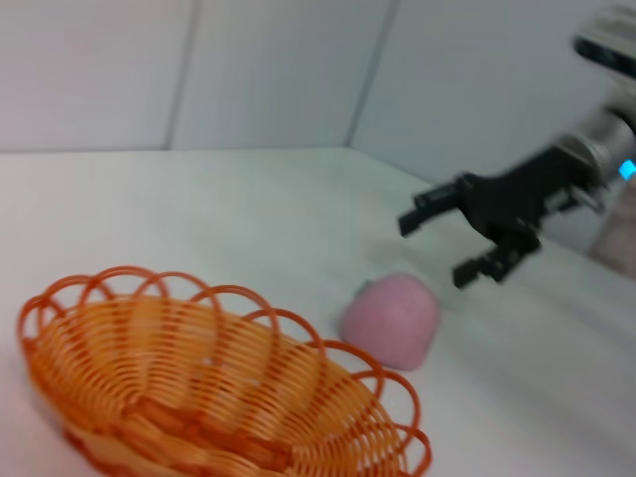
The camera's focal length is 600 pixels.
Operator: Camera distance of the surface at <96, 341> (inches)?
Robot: 11 inches
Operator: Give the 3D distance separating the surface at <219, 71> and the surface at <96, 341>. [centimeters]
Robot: 41 centimeters
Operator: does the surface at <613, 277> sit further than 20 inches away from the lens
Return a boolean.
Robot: true
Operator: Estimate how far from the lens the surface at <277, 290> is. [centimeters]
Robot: 41 centimeters
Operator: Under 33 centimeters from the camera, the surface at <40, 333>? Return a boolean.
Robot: true
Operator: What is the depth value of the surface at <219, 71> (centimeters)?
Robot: 62 centimeters
